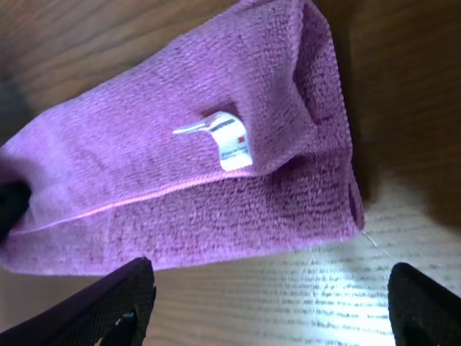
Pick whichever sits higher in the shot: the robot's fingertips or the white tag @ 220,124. the white tag @ 220,124
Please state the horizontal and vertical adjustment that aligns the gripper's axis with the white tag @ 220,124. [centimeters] left: 2.0 centimeters; up: 3.6 centimeters
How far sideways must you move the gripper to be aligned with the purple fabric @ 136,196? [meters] left: 0.072 meters
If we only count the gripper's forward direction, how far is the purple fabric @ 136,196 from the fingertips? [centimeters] 7.5 centimeters
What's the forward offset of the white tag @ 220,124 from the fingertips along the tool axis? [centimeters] 4.9 centimeters
